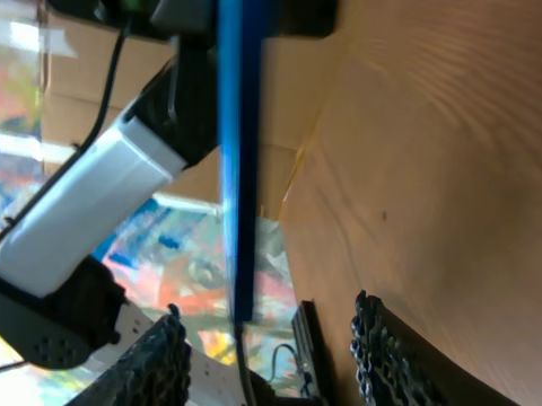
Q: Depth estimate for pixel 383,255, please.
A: 48.8 centimeters
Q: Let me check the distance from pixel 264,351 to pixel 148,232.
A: 60.6 centimeters
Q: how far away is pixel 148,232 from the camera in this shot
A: 102.0 centimeters
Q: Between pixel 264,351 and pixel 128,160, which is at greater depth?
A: pixel 264,351
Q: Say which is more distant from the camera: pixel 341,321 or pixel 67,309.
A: pixel 341,321
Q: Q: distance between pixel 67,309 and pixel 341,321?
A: 38.6 centimeters
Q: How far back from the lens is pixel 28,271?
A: 27.5 centimeters
